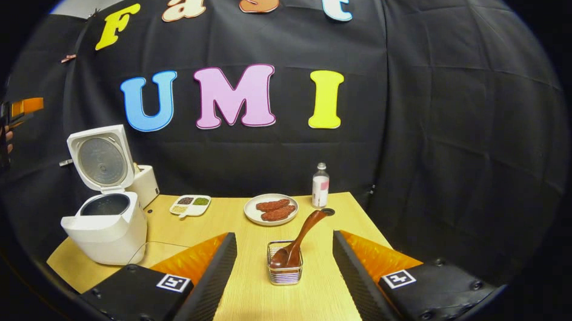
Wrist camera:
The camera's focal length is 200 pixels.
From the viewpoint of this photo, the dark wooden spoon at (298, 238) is 16 inches away.
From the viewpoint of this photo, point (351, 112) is 34 inches away.
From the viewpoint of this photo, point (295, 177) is 37 inches away.
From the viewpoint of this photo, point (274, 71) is 30 inches away.
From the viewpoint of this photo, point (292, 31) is 28 inches away.
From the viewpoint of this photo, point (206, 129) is 32 inches away.
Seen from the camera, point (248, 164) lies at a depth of 35 inches.
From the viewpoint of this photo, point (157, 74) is 27 inches away.
